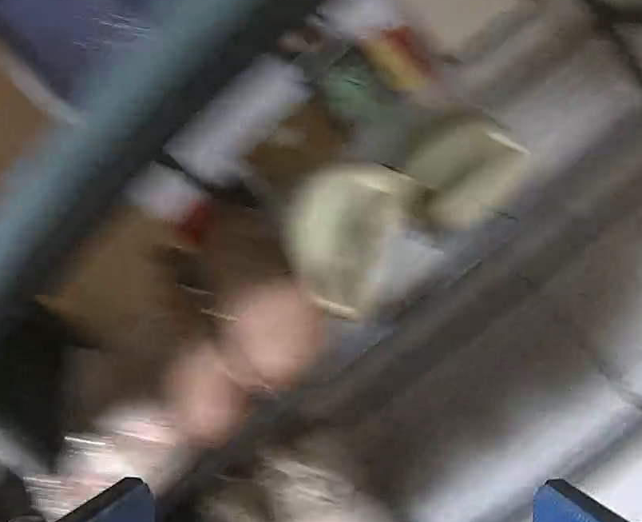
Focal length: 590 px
How much is the distance from pixel (61,161) to pixel (212,245) in centimetres? A rough figure will do.
Answer:
16
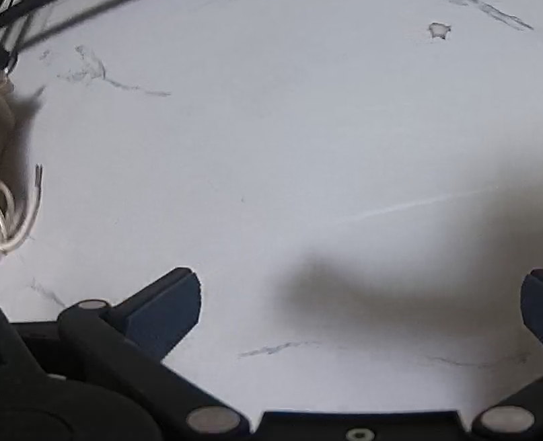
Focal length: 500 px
How much is the distance from pixel (455,386) to pixel (212,167) in centimetres? A rough figure will do.
Answer:
17
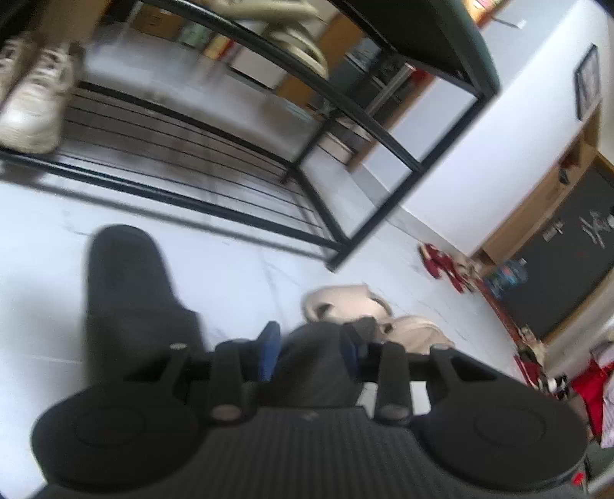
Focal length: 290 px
How much is the distance from pixel (320,207) to pixel (429,327) in centimetres? A rough figure will do.
Answer:
32
